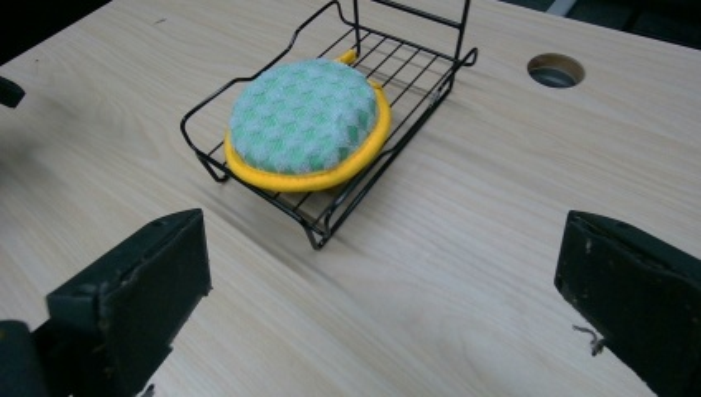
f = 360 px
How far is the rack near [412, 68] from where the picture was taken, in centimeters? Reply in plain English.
The estimated depth of the rack near [412, 68] from the camera is 35.4 cm.
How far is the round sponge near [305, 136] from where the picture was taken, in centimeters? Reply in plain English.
The estimated depth of the round sponge near [305, 136] from the camera is 23.1 cm.
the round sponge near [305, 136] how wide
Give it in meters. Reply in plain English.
The width of the round sponge near [305, 136] is 0.110 m.
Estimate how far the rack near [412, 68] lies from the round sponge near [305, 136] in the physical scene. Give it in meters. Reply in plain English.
The actual distance between the round sponge near [305, 136] and the rack near [412, 68] is close to 0.177 m.
